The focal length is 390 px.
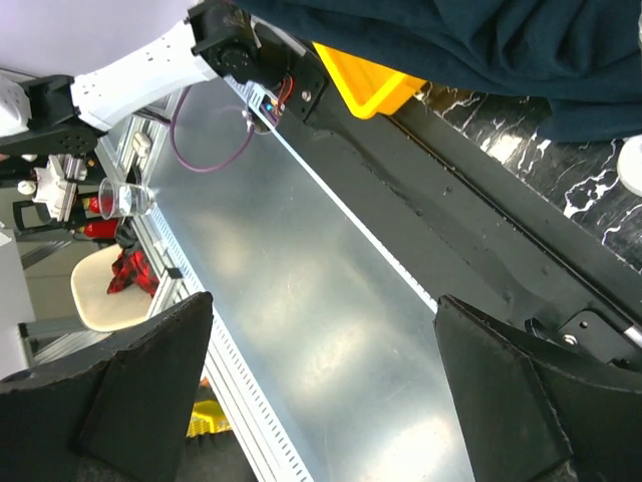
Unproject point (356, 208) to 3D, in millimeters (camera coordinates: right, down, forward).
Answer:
(41, -48, 516)

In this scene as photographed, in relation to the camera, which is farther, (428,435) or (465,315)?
(428,435)

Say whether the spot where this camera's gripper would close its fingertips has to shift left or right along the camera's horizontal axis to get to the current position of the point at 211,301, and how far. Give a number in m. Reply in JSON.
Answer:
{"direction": "left", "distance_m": 0.042}

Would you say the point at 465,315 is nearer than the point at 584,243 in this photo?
Yes

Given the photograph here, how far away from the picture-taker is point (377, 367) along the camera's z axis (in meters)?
0.504

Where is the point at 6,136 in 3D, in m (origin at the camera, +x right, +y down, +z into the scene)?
(-0.412, -0.141, 0.503)

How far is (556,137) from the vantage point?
339 millimetres

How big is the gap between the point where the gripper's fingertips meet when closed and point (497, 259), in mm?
309

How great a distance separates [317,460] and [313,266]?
0.943 feet

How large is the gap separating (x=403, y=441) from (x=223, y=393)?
384mm

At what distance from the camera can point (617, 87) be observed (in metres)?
0.261

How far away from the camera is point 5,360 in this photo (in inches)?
67.36

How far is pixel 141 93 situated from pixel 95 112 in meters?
0.068

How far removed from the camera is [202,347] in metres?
0.136

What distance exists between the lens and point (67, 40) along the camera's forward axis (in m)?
0.676

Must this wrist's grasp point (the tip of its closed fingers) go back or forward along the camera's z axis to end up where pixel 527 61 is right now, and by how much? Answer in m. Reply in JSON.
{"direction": "forward", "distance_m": 0.125}

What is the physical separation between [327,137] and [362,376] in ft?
1.072

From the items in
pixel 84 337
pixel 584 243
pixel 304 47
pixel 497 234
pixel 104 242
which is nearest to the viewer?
pixel 584 243

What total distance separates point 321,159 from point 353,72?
0.121 m

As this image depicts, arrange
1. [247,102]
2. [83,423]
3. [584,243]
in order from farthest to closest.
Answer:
1. [247,102]
2. [584,243]
3. [83,423]

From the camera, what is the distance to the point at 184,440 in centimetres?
12.0

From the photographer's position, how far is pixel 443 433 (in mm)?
445

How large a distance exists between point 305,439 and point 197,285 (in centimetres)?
36.5

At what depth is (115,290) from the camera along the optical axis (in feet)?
4.564

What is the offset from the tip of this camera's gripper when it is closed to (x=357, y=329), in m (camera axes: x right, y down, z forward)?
(0.045, 0.093, 0.374)

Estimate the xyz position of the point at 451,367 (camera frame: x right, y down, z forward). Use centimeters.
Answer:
(4.2, 4.0, 12.9)

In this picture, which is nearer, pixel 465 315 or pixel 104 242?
pixel 465 315
